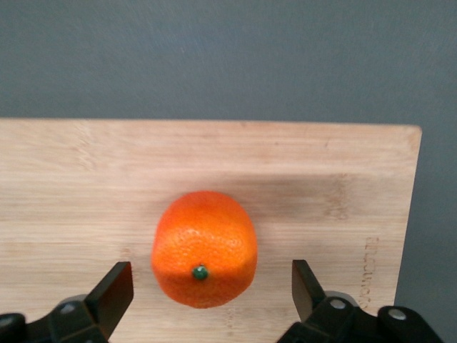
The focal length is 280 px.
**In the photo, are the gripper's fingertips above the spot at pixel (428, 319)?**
yes

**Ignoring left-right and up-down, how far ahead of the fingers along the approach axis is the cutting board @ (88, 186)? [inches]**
1.6in

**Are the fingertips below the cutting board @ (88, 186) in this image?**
yes

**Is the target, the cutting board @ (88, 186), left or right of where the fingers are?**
left

